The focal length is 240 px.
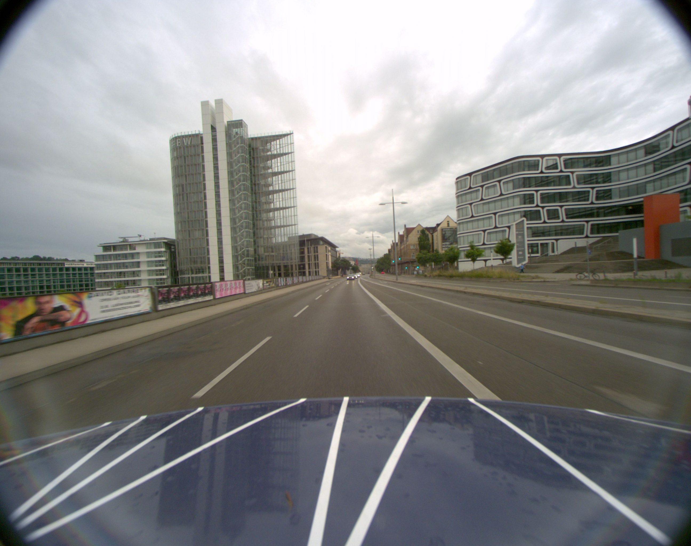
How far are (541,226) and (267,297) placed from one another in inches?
2351

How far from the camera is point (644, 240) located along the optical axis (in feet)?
106

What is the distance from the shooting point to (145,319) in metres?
8.21

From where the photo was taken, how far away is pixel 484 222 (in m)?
57.7

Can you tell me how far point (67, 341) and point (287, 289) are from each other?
61.9 ft

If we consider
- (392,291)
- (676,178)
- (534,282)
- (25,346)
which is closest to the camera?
(25,346)

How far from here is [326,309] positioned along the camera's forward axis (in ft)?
36.6

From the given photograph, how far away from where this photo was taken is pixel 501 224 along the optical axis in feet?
180

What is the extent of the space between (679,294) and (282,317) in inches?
787

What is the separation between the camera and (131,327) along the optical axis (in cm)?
767

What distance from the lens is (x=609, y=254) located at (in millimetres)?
34004

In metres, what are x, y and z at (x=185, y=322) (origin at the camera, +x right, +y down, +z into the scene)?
(-5.69, 1.65, 8.54)

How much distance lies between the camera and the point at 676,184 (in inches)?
1674

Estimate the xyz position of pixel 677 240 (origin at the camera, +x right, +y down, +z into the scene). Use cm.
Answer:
(4047, -434, 2975)

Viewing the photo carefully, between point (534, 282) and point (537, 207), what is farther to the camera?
point (537, 207)

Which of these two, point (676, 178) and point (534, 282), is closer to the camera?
point (534, 282)

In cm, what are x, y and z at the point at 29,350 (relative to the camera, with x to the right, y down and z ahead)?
(-678, 159, 519)

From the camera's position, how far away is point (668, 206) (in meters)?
31.3

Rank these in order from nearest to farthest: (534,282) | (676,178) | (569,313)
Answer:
(569,313) < (534,282) < (676,178)

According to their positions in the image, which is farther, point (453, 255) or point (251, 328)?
point (453, 255)

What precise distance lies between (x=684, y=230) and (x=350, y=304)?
44.0m

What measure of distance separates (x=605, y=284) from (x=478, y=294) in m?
12.3

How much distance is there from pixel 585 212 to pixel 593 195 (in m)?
5.85
